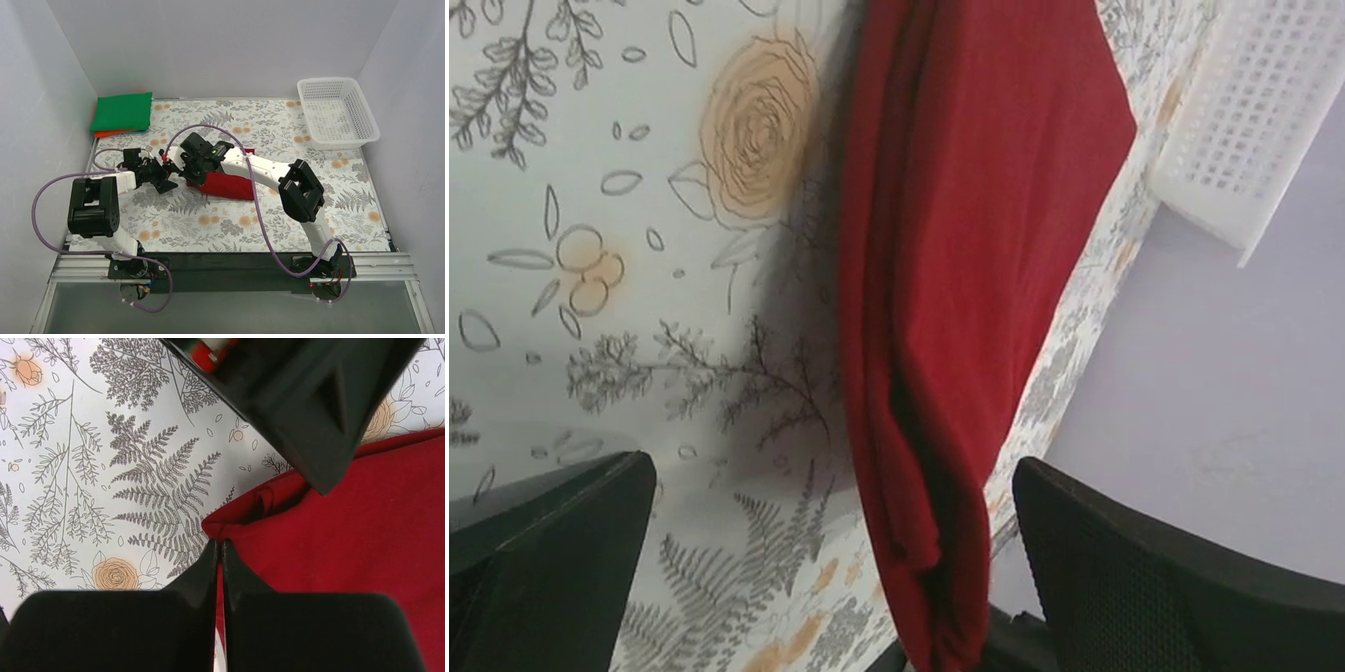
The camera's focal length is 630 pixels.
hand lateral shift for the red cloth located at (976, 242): 44 mm to the right
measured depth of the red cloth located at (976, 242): 190 mm
